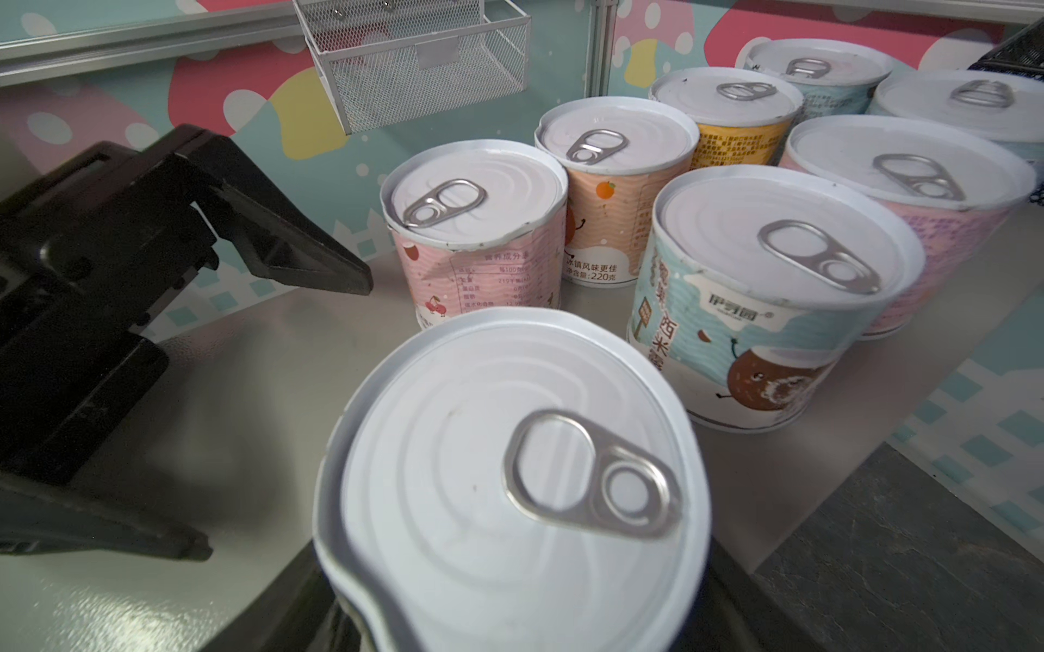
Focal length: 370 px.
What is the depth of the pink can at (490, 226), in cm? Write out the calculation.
Actual size ≈ 6.4 cm
Endpoints: (395, 242), (565, 215)
Apparent size = √((565 − 395)² + (242 − 215)²) = 172 px
Distance from the camera = focal length × actual size ÷ apparent size = 370 × 6.4 ÷ 172 = 13.8 cm
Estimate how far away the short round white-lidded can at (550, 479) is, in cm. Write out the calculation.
Actual size ≈ 7.3 cm
Endpoints: (318, 479), (705, 479)
Apparent size = 705 − 318 = 387 px
Distance from the camera = focal length × actual size ÷ apparent size = 370 × 7.3 ÷ 387 = 7.0 cm
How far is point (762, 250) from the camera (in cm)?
11.4
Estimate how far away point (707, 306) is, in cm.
11.1
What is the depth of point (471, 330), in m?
0.098
